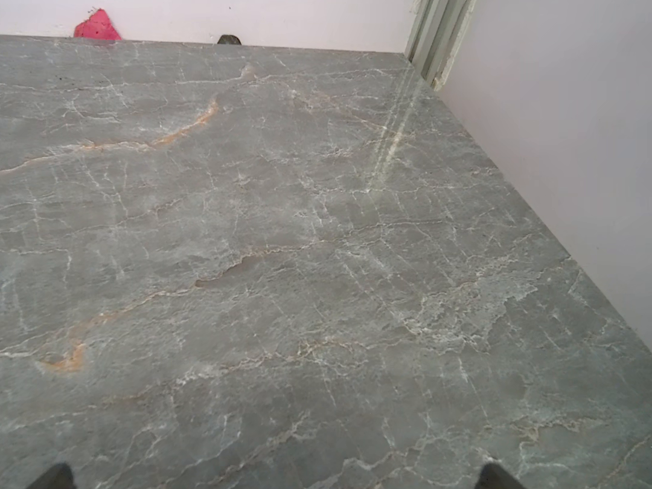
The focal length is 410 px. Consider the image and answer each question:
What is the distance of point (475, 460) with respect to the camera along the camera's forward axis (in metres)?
0.188

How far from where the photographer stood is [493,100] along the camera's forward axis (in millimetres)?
412

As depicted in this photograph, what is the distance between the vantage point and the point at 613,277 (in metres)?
0.313

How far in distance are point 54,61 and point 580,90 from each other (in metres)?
0.421

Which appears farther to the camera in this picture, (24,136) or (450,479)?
(24,136)

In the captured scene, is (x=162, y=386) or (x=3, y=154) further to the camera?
(x=3, y=154)

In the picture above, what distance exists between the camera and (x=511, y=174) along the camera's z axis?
0.390 m

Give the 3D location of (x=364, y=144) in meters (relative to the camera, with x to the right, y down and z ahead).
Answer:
(0.029, -0.075, 0.338)

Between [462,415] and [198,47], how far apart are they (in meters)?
0.367

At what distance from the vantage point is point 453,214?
0.304 meters

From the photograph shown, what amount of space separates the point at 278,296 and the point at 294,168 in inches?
4.32

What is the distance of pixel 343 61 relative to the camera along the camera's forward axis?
43.6cm

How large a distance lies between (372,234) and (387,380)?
9.5 cm

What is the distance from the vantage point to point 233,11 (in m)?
0.401

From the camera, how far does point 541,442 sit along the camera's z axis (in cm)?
20.3

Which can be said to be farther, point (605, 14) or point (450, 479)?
point (605, 14)

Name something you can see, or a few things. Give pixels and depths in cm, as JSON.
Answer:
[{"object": "pink scrap", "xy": [98, 26], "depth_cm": 35.8}]

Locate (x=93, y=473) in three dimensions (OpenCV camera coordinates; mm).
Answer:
(-90, 82, 143)
